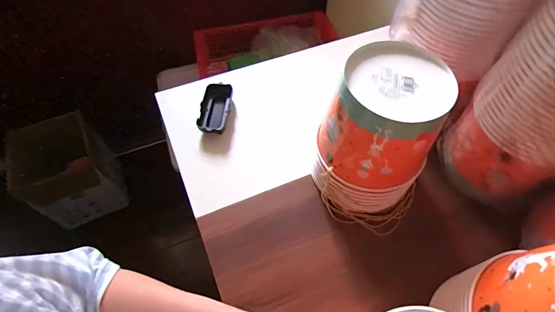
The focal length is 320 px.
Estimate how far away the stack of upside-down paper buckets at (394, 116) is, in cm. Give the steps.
Opposite edges: (418, 47), (340, 206)
Actual size ≈ 25.2 cm
Size in pixels = √((418 - 340)² + (206 - 47)²) = 177 px
Distance = focal length × actual size / size in pixels = 320 × 25.2 / 177 = 45.6 cm
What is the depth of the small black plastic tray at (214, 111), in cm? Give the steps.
Opposite edges: (220, 83), (209, 132)
Actual size ≈ 9.2 cm
Size in pixels = √((220 - 209)² + (132 - 83)²) = 50 px
Distance = focal length × actual size / size in pixels = 320 × 9.2 / 50 = 58.9 cm
